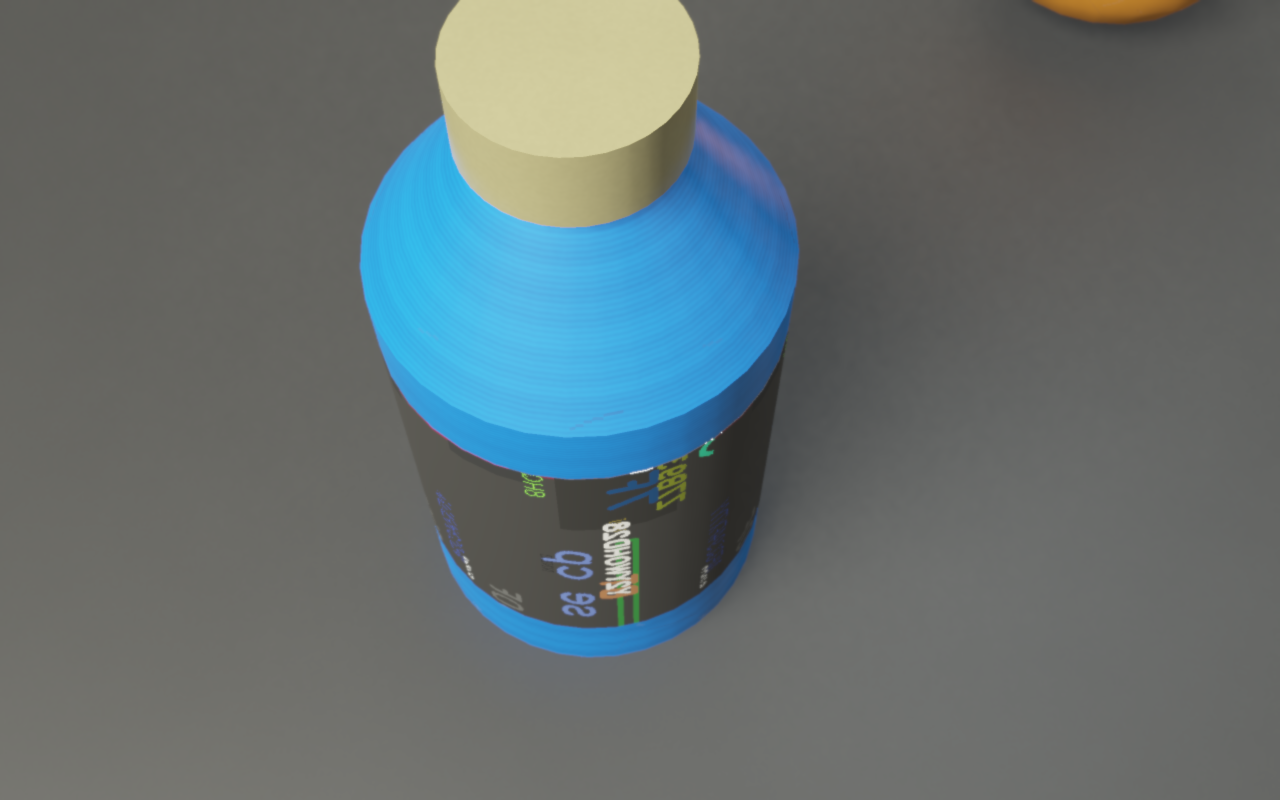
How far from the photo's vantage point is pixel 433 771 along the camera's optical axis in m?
0.249

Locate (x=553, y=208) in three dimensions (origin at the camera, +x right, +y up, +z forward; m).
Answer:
(-0.010, 0.022, 0.166)

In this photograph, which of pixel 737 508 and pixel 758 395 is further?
pixel 737 508

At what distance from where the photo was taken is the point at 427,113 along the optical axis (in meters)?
0.318

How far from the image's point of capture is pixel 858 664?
0.258 metres

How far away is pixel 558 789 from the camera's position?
24.7cm

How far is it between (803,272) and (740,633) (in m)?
0.079

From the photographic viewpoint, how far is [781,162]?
12.27 inches

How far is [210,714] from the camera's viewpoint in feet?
0.833

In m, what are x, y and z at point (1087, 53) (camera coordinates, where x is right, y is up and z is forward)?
(0.101, 0.078, 0.326)

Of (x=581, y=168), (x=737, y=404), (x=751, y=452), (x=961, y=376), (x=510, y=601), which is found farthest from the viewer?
(x=961, y=376)

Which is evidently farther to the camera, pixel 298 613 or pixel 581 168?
pixel 298 613

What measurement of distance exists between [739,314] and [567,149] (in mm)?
38

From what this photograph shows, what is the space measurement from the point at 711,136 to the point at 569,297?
29 mm

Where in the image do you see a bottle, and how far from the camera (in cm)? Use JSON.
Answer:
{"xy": [583, 320], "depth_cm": 17.7}

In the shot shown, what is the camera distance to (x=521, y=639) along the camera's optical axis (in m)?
0.260

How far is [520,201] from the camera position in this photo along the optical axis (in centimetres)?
16.7
